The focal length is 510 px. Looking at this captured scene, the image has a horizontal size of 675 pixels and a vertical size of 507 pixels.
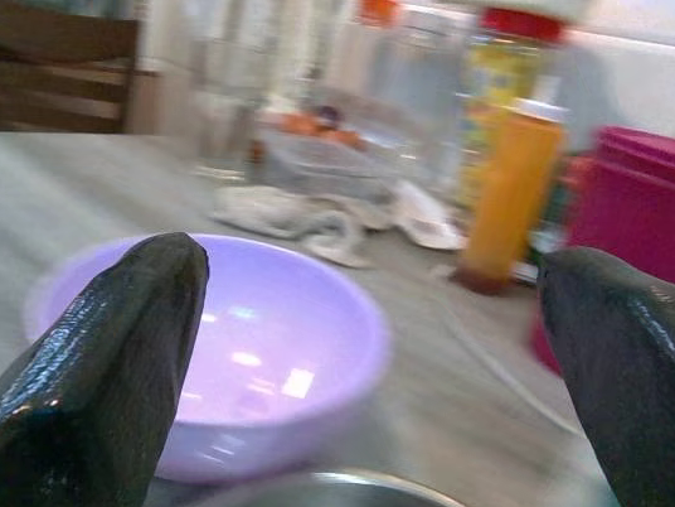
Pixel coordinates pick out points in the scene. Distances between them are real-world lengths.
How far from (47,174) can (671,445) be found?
53.1 cm

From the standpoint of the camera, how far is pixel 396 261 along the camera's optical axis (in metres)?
0.467

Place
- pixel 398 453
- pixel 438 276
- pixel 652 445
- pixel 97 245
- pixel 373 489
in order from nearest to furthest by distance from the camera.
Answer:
pixel 652 445, pixel 373 489, pixel 398 453, pixel 97 245, pixel 438 276

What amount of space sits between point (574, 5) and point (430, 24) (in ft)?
0.664

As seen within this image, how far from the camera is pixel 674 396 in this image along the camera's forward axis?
64 mm

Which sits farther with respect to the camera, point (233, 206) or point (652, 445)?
point (233, 206)

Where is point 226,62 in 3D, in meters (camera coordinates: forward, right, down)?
(0.537, -0.119, -0.205)

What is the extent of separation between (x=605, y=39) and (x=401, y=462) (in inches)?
21.86

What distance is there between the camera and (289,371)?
25.2 centimetres

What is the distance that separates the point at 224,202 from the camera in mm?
475

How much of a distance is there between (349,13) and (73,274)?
0.732 meters

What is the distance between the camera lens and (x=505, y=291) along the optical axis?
44.3 centimetres

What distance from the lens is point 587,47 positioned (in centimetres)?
58.9

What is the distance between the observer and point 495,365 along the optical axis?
34.3 centimetres

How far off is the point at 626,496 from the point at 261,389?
0.621 feet

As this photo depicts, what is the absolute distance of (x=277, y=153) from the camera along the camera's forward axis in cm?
55.7

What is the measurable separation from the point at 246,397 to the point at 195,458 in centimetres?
7.2

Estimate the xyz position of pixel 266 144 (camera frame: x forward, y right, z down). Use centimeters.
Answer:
(57.8, -8.1, -12.5)

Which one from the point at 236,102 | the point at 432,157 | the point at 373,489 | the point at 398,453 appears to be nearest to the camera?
the point at 373,489

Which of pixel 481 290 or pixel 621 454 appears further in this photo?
pixel 481 290

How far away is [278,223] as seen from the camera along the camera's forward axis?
0.459 metres

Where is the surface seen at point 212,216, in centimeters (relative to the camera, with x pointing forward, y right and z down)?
(47.2, -11.6, -3.5)
